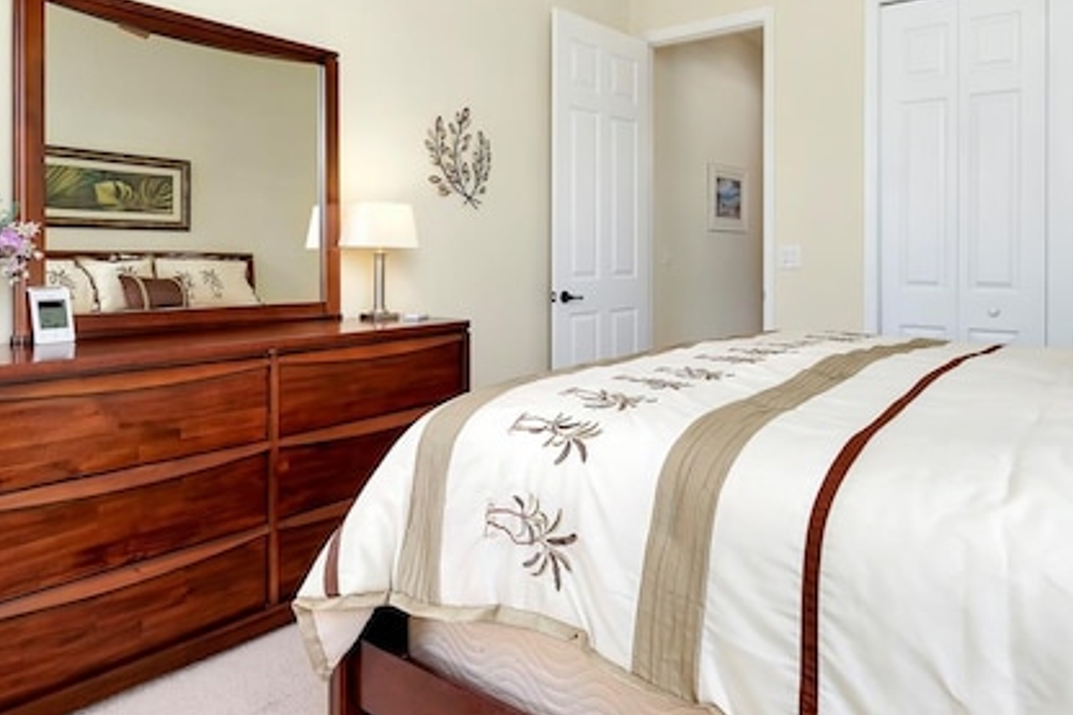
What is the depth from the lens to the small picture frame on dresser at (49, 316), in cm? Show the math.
Edge pixels: (51, 286), (51, 345)
True span across the line of sight ~ 15.9 cm
Span in pixels = 345 - 286 = 59 px
Focal length ~ 750 px
Depth = focal length * true span / span in pixels = 750 * 15.9 / 59 = 202.1 cm
